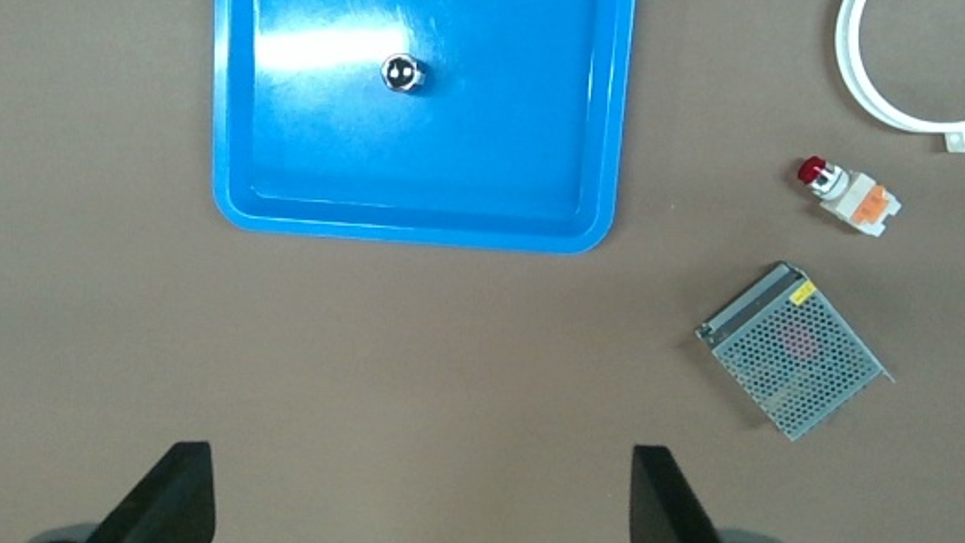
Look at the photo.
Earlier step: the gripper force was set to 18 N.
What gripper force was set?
The gripper force was set to 18 N.

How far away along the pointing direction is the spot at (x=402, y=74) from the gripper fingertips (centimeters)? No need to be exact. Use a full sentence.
The along-axis distance from the fingertips to the spot at (x=402, y=74) works out to 40 centimeters.

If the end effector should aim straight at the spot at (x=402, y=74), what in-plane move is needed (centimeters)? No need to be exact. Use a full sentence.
For a straight-on approach to the spot at (x=402, y=74), shift the end effector 4 centimeters left and 14 centimeters up.

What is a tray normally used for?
A tray is normally used for holding or carrying items.

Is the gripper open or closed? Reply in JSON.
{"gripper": "open"}

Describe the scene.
A shiny blue tray with a small metallic part in it sits on a brownish-grey surface. To its right are a white curved piece, a red-topped part with a white and orange body, and a metal box with a perforated cover. Two dark gripper fingers show at the bottom edge.

